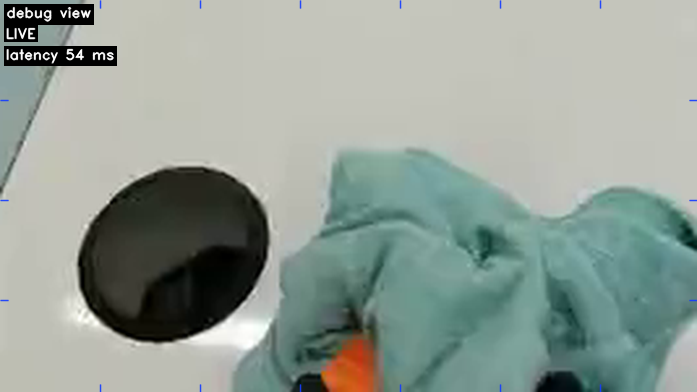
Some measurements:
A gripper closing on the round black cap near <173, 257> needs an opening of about 4 in.
